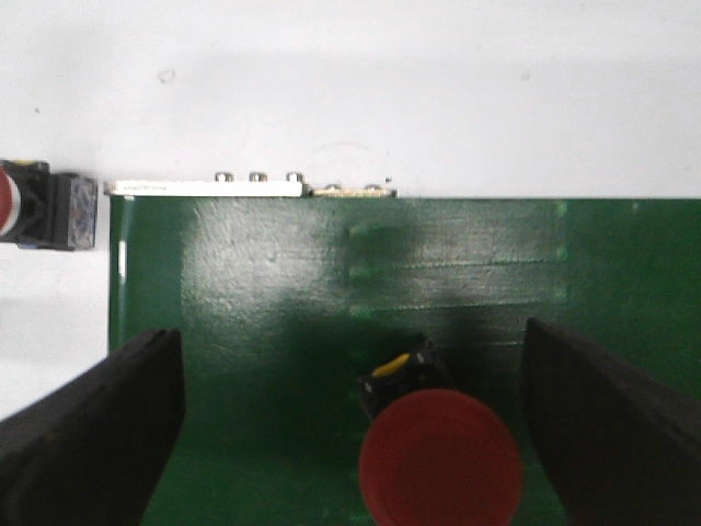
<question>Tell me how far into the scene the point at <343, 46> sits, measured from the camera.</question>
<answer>Approximately 27.4 centimetres</answer>
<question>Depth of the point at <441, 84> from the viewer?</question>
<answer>Approximately 27.0 centimetres</answer>
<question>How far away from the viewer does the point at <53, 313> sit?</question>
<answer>Approximately 27.8 centimetres</answer>
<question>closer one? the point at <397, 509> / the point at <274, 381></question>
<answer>The point at <397, 509></answer>
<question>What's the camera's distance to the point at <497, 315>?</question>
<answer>Approximately 19.6 centimetres</answer>
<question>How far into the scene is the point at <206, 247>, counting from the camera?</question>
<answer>Approximately 20.3 centimetres</answer>
